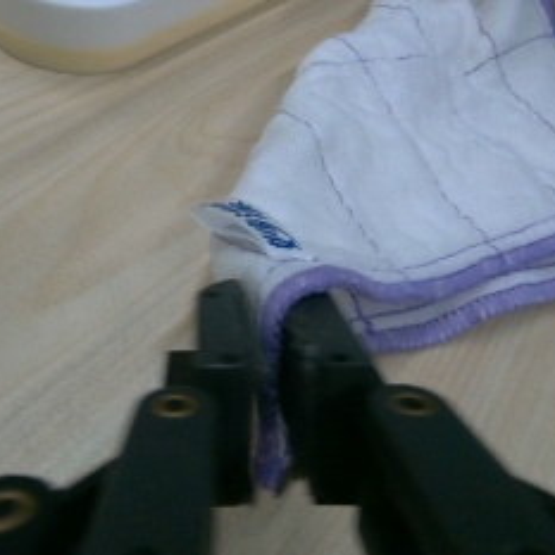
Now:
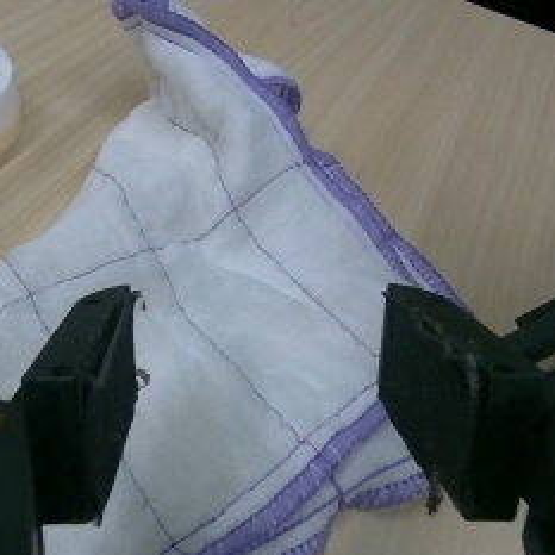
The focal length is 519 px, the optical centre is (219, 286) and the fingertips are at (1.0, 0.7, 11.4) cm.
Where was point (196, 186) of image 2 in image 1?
[466, 32]
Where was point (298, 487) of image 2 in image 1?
out of view
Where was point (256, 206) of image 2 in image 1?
[513, 58]
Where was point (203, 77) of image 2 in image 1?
out of view
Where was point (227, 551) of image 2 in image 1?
[527, 256]
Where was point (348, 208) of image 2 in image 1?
out of view
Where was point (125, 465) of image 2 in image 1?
[437, 190]
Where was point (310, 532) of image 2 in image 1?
out of view
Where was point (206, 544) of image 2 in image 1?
[512, 247]
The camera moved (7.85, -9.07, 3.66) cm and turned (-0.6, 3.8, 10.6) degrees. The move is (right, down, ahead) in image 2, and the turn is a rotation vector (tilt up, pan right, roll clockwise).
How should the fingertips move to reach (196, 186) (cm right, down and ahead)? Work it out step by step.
Match in image 1: (466, 32)
Lens distortion: small
Without the rotation = (466, 32) rotated by (0.6, -3.8, -10.6) degrees = (377, -5)
Shift in y = -5 - 186 = -191 px
Pixels from centre = -5 - 286 = -291 px
Depth = (focal length * move down - pixels from centre * move ahead) / shift = (519 * (-9.07) - (-291) * 3.66) / (-191) = (-4707.33 - (-1065.06)) / (-191) = -3642.27 / (-191) = 19.1 cm
Right of the camera = (x - centre x) * depth / focal length = (196 - 219) * 19.1 / 519 = -0.8 cm
Down from the camera = (y - centre y) * depth / focal length = (186 - 286) * 19.1 / 519 = -3.7 cm
From the fingertips = (right, down, depth) - fingertips = (-0.8, -3.7, 19.1) - (1.0, 0.7, 11.4) = (-1.8, -4.4, 7.7) cm
Between the fingers? no
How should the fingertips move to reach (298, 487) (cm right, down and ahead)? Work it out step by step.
Match in image 1: out of view, so can't triangulate
Depth by eye ≈ 14.2 cm
Right of the camera = (x - centre x) * depth / focal length = (298 - 219) * 14.2 / 519 = 2.2 cm
Down from the camera = (y - centre y) * depth / focal length = (487 - 286) * 14.2 / 519 = 5.5 cm
From the fingertips = (right, down, depth) - fingertips = (2.2, 5.5, 14.2) - (1.0, 0.7, 11.4) = (1.2, 4.8, 2.8) cm
Between the fingers? no
